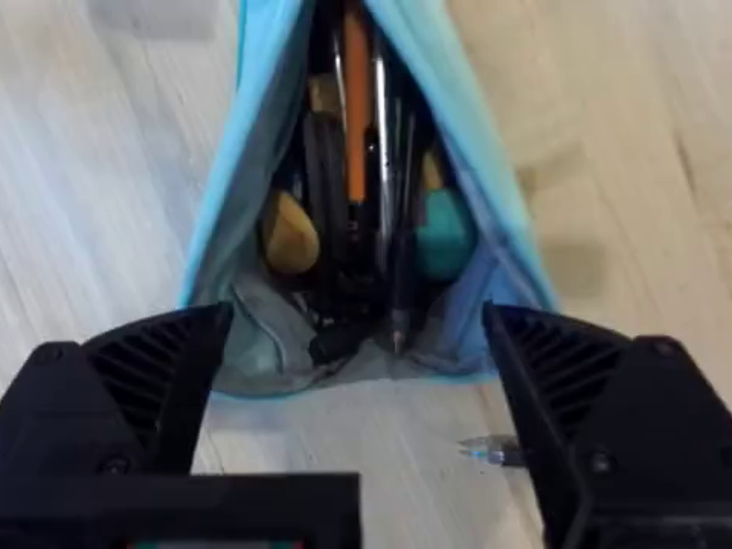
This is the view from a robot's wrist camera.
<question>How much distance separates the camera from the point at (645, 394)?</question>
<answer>About 125 millimeters.</answer>
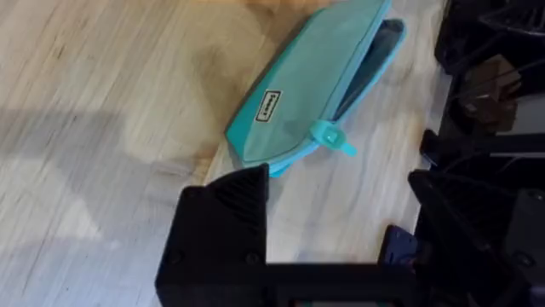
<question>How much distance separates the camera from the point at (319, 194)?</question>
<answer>About 384 millimeters.</answer>
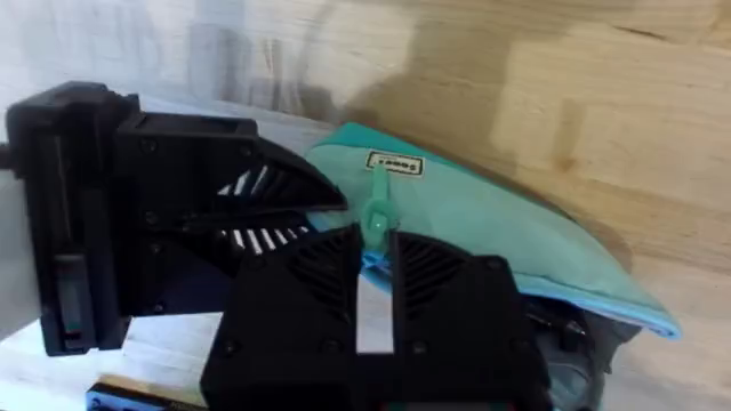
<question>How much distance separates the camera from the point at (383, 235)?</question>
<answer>About 195 millimeters.</answer>
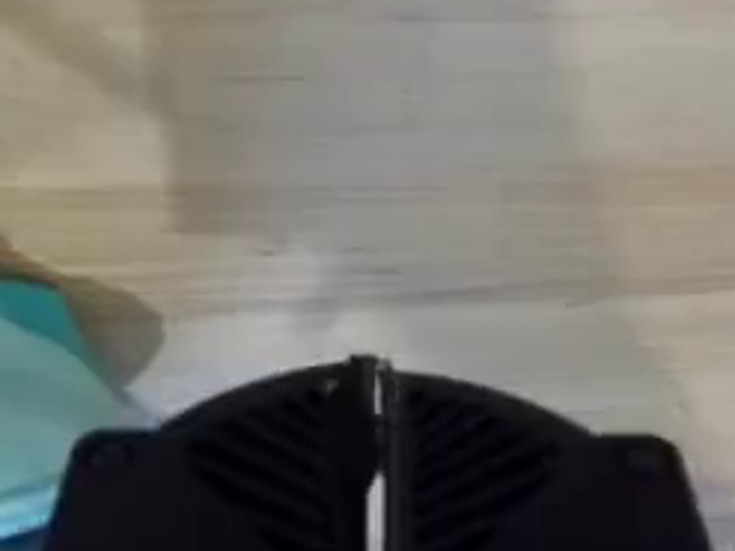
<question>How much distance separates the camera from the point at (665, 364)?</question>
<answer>About 370 millimeters.</answer>
